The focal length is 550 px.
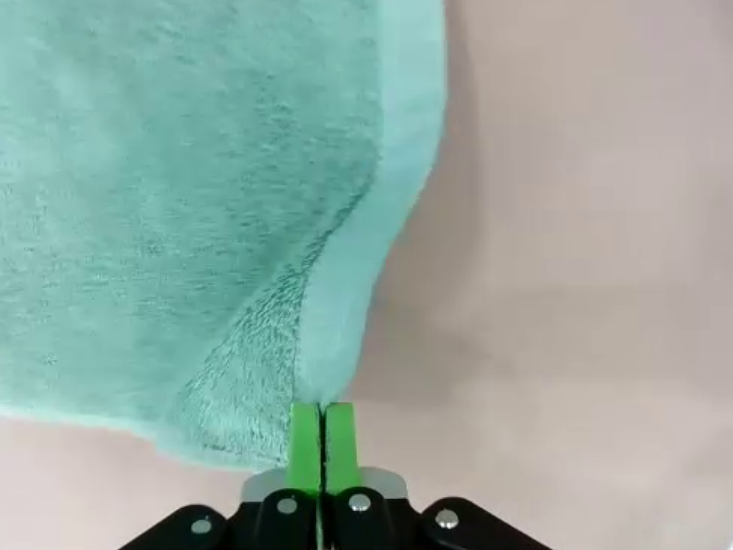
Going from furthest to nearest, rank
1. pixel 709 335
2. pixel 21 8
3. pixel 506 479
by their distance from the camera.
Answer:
pixel 506 479, pixel 709 335, pixel 21 8

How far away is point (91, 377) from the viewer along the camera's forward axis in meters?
0.205

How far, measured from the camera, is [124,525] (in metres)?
0.238

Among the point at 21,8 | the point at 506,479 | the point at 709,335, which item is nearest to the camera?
the point at 21,8

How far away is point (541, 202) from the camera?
0.550 ft

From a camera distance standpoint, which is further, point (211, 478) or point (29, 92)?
point (211, 478)

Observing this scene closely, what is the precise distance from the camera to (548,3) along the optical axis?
0.145m

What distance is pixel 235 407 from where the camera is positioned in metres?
0.194

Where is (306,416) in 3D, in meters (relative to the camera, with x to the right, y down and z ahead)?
(-0.015, 0.037, 0.137)

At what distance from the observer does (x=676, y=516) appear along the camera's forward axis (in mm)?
210

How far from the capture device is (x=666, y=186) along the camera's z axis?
162 millimetres

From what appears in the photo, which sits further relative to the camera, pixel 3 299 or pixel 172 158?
pixel 3 299

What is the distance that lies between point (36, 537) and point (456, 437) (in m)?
0.252

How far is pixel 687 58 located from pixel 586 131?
4.5 centimetres

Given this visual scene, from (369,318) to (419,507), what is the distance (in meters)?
0.090

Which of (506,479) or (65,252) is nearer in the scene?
(65,252)

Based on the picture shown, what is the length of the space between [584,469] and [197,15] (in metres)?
0.220

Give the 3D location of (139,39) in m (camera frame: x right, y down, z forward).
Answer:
(-0.072, -0.077, 0.155)

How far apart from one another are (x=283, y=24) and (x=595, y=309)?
0.138m

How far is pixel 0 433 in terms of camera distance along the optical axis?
226 mm

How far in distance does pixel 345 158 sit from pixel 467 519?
0.111 m

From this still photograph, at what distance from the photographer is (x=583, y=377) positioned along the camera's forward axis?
0.618ft

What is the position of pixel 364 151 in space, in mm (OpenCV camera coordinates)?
(0, -38, 165)
